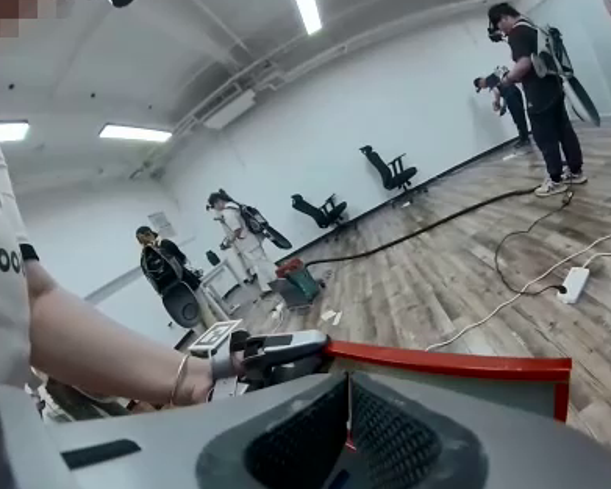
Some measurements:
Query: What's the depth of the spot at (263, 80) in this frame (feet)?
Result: 11.2 feet.
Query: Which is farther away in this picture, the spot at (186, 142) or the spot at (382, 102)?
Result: The spot at (186, 142).
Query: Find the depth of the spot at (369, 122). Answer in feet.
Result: 12.3 feet.
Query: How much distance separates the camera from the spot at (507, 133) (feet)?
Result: 10.6 feet.
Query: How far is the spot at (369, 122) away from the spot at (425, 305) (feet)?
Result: 11.7 feet.
